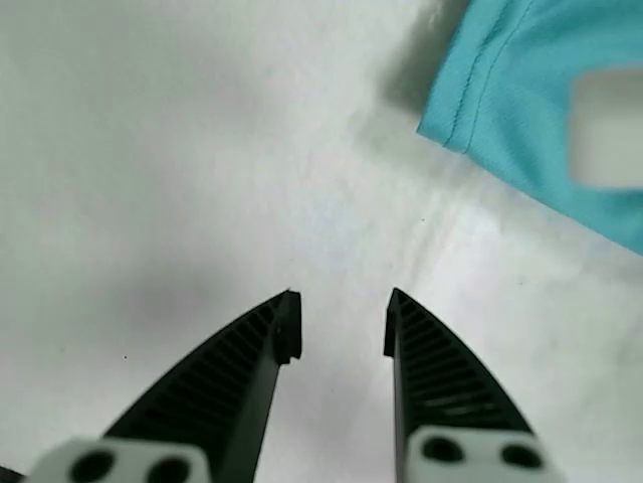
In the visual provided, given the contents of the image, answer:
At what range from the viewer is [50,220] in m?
0.210

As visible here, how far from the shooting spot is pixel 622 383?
207 mm

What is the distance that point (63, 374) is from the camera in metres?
0.230

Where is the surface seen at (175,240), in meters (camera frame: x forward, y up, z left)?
(0.207, 0.000, 0.067)

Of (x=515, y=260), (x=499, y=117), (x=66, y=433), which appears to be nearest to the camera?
(x=499, y=117)

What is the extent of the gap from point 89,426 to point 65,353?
4.2 centimetres

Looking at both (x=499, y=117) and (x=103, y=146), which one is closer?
(x=499, y=117)

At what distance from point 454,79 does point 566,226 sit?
0.082m

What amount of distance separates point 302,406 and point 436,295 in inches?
3.36

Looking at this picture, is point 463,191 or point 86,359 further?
point 86,359

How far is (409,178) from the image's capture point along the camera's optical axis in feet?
0.627

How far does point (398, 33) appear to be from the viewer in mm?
177

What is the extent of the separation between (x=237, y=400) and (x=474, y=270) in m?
0.139

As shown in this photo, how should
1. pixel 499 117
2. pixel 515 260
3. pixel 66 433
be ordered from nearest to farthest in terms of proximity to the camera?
pixel 499 117 → pixel 515 260 → pixel 66 433

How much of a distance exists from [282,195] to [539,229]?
0.360ft

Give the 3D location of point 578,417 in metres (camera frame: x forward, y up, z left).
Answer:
(0.213, -0.082, -0.120)

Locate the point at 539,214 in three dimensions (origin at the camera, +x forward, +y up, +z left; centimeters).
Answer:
(19.1, 1.1, -9.1)

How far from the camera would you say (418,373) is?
0.328 feet

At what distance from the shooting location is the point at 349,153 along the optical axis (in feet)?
0.625

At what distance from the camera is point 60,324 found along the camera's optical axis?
0.732 ft

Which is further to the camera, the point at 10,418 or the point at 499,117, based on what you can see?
the point at 10,418

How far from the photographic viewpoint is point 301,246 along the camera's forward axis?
0.202 meters

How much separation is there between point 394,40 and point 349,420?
0.172m
